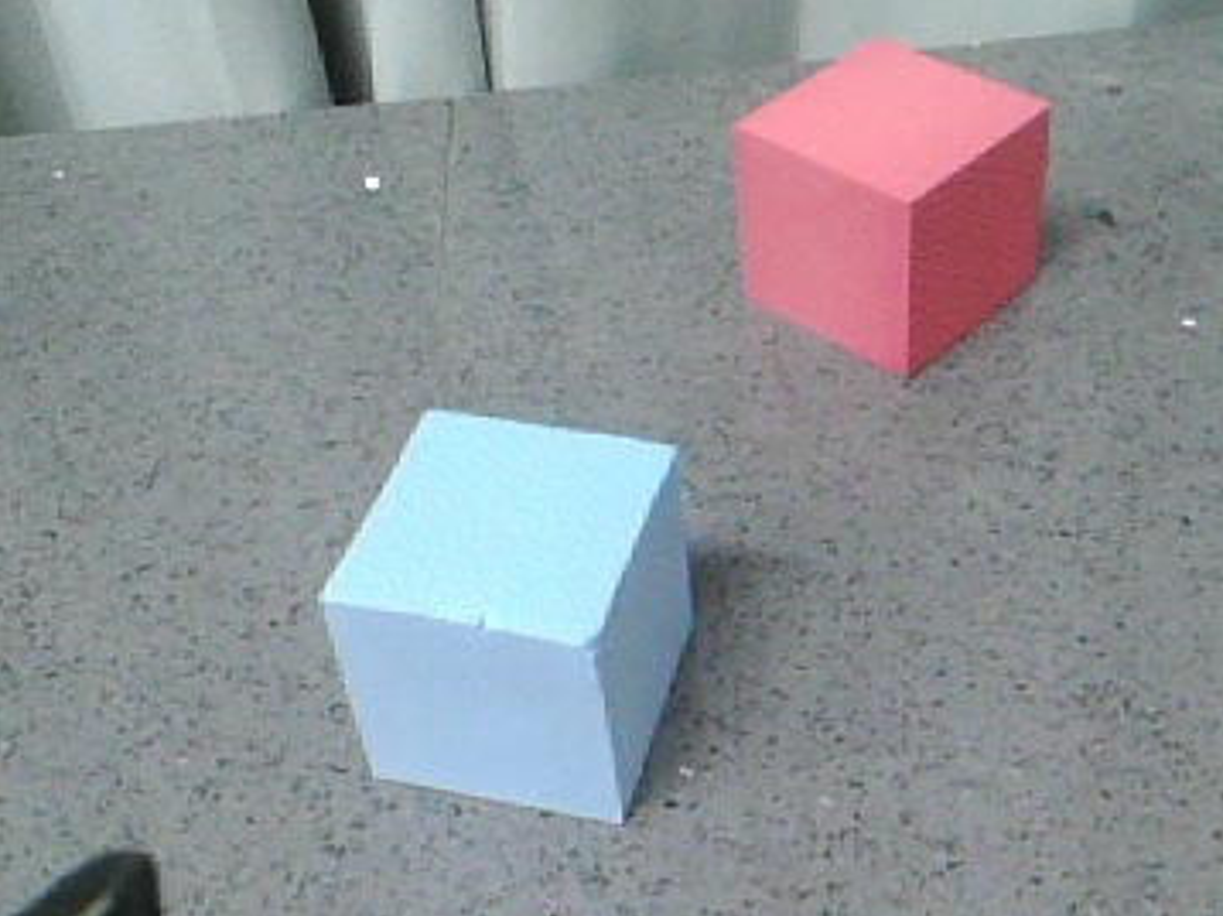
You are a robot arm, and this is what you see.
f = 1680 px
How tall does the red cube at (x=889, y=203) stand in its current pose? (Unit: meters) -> 0.060
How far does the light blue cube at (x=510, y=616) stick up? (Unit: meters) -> 0.061
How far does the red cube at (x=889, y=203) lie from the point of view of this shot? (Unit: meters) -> 0.430
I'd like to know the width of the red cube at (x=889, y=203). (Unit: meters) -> 0.094
